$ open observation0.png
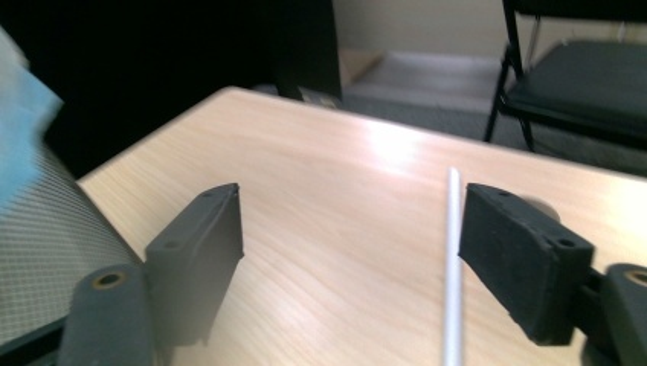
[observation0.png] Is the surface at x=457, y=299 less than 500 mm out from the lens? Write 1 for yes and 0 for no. 1
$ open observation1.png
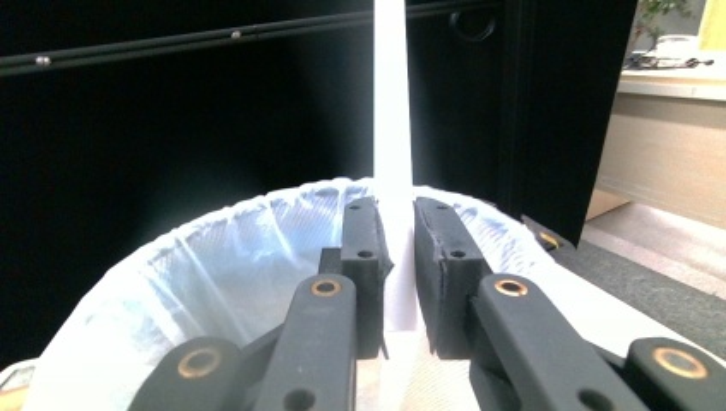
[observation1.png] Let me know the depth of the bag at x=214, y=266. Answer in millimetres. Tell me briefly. It's 271 mm away.
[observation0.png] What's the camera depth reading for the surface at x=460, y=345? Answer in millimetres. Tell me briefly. 224 mm, roughly.
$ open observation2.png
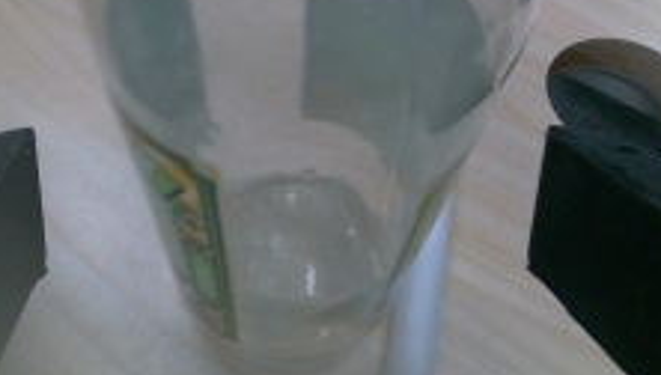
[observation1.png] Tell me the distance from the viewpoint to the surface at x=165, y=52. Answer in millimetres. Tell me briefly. That's 1039 mm.
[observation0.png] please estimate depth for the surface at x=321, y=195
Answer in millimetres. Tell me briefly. The surface at x=321, y=195 sits about 365 mm away.
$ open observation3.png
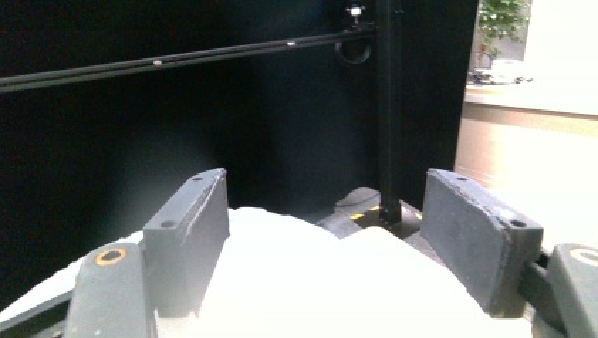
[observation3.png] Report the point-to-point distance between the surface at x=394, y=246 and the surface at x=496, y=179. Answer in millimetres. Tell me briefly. Approximately 1230 mm.
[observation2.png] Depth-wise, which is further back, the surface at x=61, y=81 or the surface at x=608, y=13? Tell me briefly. Probably the surface at x=608, y=13.
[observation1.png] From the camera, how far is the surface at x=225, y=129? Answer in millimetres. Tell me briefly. Roughly 1192 mm.
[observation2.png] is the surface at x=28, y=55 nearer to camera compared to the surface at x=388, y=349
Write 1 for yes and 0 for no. 0
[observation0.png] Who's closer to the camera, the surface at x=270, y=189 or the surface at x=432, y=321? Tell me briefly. The surface at x=432, y=321, it seems.
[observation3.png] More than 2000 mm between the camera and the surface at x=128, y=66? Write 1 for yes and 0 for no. 0
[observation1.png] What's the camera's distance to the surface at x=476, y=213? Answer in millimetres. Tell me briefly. Roughly 233 mm from the viewpoint.
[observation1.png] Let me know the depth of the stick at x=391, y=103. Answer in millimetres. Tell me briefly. 114 mm, roughly.
